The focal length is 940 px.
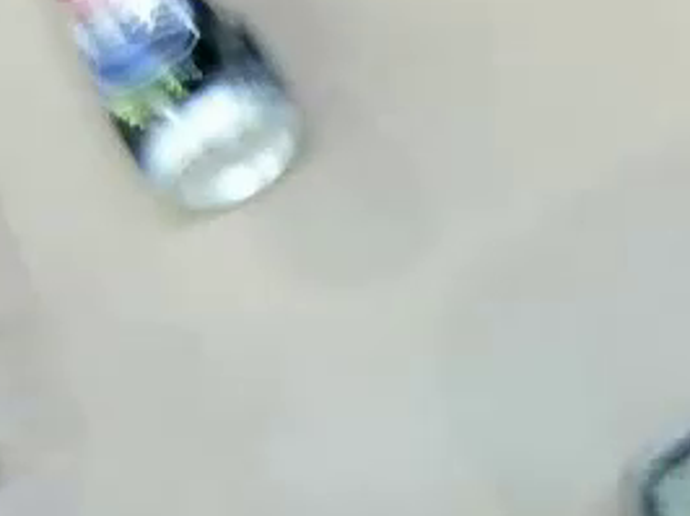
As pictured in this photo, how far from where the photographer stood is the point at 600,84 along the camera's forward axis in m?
0.308

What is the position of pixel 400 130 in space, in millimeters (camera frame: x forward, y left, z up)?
(313, -19, 43)

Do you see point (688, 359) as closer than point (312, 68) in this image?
Yes

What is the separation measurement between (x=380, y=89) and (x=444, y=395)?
0.106 meters

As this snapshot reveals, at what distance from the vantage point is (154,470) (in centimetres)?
29.6

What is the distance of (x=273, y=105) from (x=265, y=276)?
57 mm

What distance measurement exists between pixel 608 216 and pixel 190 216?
0.452 ft

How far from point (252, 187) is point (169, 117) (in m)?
0.047

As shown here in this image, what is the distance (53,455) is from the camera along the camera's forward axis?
0.990 ft

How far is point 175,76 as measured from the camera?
0.917ft

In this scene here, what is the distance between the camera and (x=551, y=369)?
0.287 metres

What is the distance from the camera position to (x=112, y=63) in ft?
0.938

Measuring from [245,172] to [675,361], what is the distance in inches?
5.99

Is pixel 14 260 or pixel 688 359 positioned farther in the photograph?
pixel 14 260

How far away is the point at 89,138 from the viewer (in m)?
0.328

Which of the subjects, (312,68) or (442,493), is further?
(312,68)

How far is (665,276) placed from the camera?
0.951 ft

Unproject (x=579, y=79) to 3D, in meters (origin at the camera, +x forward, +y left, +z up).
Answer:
(0.310, -0.079, 0.062)

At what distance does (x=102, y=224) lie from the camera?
0.319 m

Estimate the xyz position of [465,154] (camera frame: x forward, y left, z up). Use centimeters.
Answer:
(30.8, -3.9, 3.5)

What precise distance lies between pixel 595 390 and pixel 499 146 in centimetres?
8.5
